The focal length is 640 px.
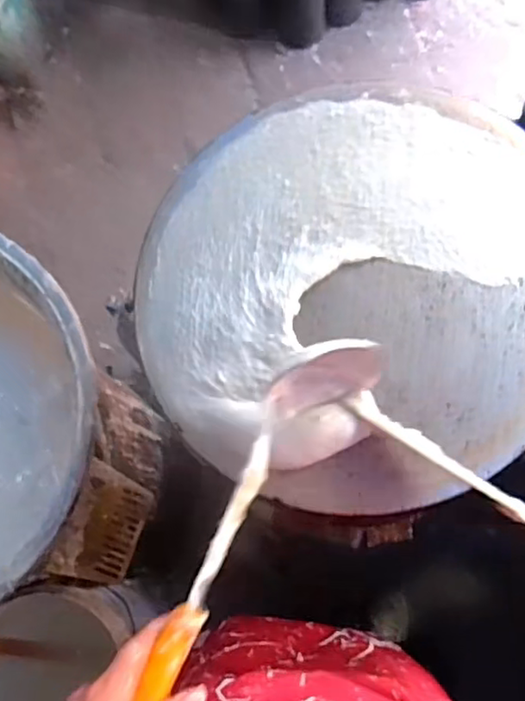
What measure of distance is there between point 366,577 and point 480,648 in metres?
0.260

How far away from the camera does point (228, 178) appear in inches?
23.52

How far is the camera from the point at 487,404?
0.501 meters

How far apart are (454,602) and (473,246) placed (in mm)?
931

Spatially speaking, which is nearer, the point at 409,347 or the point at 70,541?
the point at 409,347

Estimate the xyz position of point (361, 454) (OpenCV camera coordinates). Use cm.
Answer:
(8.0, 8.6, 50.2)

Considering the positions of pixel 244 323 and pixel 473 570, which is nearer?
pixel 244 323

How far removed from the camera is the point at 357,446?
50.3cm

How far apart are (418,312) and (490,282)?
6.2cm

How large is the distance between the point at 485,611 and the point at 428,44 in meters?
1.265

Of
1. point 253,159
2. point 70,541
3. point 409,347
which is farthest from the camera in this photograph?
point 70,541

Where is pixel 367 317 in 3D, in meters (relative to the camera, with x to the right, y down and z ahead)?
(0.086, -0.022, 0.530)

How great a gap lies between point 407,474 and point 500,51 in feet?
4.472

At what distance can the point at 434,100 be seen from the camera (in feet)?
1.944

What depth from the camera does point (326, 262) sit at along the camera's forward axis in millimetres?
545

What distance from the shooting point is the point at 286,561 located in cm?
118.4

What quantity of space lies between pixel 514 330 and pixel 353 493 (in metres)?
0.181

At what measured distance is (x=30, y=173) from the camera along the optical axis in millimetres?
1651

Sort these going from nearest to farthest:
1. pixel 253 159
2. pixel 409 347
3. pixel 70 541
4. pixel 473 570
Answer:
pixel 409 347 < pixel 253 159 < pixel 70 541 < pixel 473 570

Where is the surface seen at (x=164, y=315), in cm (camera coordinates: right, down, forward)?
(-8.5, -2.6, 56.8)

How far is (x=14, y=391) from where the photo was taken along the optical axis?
2.645ft

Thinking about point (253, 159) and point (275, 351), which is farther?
point (253, 159)

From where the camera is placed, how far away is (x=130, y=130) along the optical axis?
1.651 meters
